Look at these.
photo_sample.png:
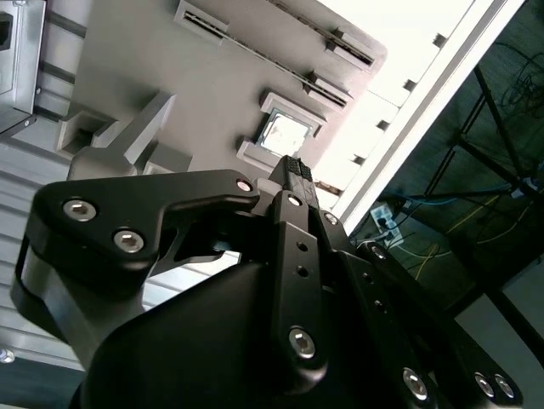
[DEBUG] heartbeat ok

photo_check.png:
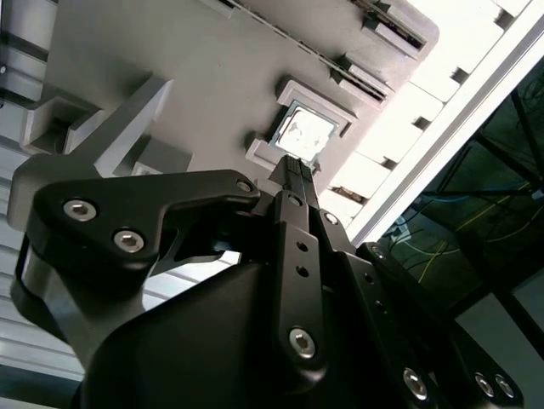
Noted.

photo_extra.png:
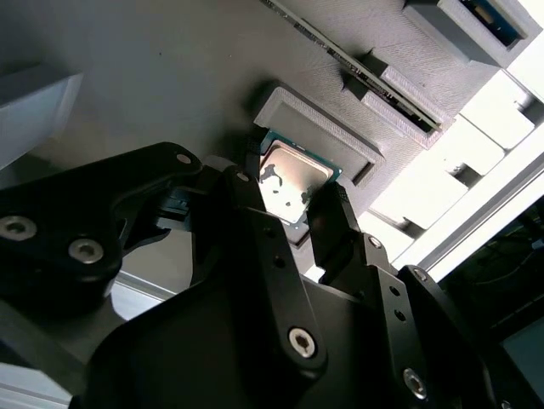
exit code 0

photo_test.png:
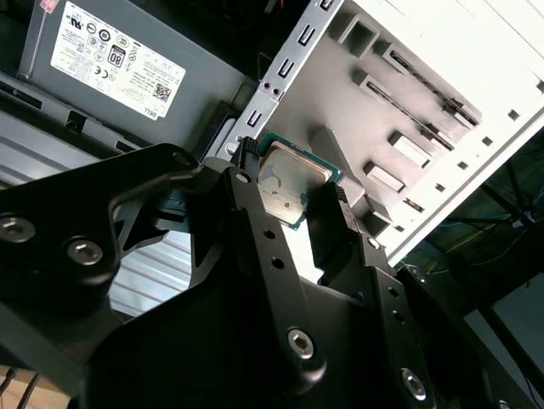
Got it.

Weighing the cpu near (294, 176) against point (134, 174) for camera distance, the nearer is point (134, 174).
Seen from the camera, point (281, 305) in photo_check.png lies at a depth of 7.1 cm.
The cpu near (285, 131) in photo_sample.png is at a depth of 29.0 cm.
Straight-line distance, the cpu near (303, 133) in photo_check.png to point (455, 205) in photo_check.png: 127.8 cm.
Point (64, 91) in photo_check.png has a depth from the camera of 23.1 cm.
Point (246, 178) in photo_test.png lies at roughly 11.5 cm from the camera.
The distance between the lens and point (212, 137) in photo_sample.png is 30.3 cm.
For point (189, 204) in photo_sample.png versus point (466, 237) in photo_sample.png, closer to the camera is point (189, 204) in photo_sample.png.
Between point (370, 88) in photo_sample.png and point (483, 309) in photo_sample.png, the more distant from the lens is point (483, 309) in photo_sample.png.
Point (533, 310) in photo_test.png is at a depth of 120.4 cm.
